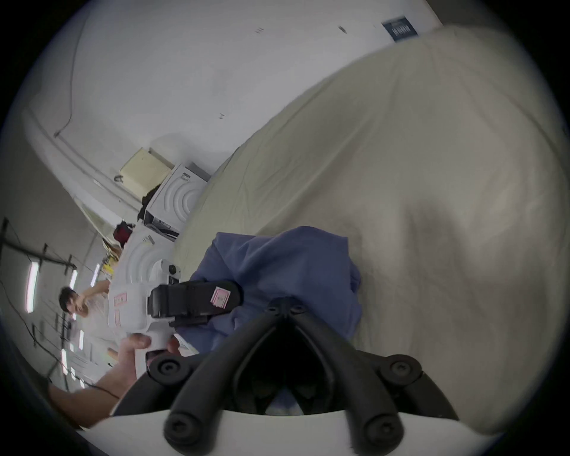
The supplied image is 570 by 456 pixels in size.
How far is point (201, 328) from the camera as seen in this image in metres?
0.148

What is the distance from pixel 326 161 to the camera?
22.7 centimetres

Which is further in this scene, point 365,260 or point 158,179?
point 158,179

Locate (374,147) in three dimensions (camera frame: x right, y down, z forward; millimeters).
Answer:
(109, -98, 172)

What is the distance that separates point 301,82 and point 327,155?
90.5 cm

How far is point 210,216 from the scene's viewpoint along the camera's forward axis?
22.49 inches

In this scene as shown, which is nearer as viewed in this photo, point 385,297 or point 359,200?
point 385,297

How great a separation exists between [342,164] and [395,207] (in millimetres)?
99

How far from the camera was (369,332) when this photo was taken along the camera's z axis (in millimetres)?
98

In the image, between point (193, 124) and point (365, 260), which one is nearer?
point (365, 260)

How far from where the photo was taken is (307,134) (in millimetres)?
322

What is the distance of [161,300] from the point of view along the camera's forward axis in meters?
0.137

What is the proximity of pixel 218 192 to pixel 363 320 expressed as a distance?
0.702 metres

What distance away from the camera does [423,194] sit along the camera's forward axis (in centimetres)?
11.0

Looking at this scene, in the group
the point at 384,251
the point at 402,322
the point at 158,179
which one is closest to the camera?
the point at 402,322

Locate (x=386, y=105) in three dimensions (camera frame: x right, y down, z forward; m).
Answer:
(0.159, -0.193, 0.186)

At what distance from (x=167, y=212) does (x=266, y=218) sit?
48.57 inches

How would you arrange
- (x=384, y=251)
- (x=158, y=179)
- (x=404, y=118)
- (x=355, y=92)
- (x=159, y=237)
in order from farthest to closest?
(x=158, y=179) > (x=159, y=237) > (x=355, y=92) > (x=404, y=118) > (x=384, y=251)

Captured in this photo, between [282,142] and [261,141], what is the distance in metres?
0.266

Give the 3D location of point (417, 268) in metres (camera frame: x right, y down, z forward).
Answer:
(0.095, 0.029, 0.094)

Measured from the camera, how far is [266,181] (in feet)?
1.134

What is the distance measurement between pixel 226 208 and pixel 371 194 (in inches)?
15.59

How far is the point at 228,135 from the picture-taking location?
3.744 feet
